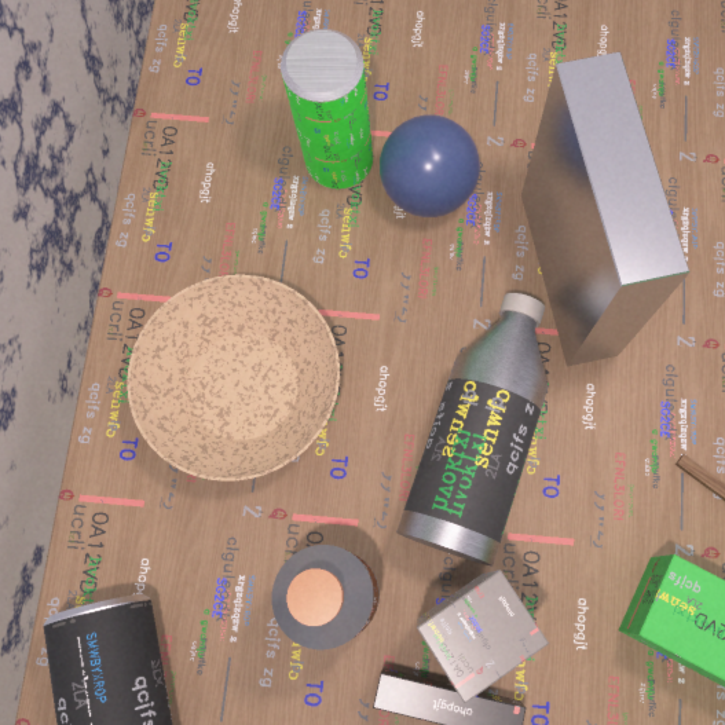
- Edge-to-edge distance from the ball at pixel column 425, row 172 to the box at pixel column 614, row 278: 3.5 centimeters
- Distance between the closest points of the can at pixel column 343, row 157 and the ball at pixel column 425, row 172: 1.0 centimeters
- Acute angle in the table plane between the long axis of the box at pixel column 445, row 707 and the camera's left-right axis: 14°
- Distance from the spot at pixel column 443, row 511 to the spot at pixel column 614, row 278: 18.1 centimeters
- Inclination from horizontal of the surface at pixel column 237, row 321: 44°
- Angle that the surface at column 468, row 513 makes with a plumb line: 78°
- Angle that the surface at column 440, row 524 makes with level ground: 13°
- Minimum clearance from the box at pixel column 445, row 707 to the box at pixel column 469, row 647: 0.4 centimeters
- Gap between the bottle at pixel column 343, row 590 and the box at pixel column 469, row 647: 2.8 centimeters
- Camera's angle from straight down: 15°
